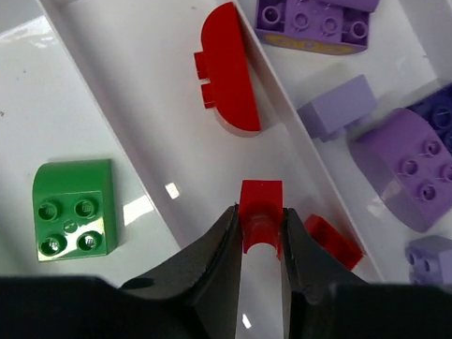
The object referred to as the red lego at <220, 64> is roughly 5.5 cm long.
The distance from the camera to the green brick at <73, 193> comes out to 17.4 cm.
